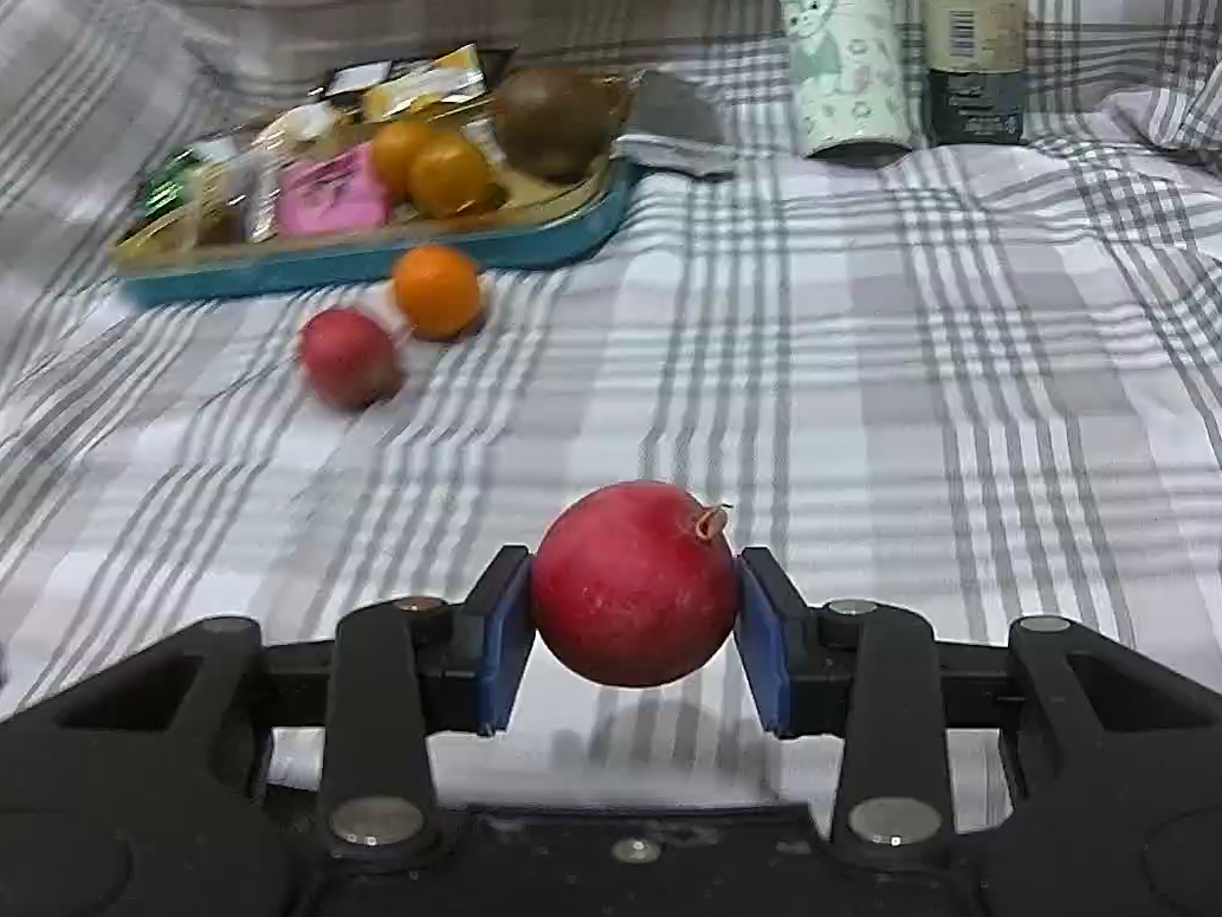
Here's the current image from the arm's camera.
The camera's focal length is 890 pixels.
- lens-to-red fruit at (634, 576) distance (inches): 4.8
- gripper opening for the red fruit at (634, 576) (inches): 1.2
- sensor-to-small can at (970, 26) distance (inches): 16.8
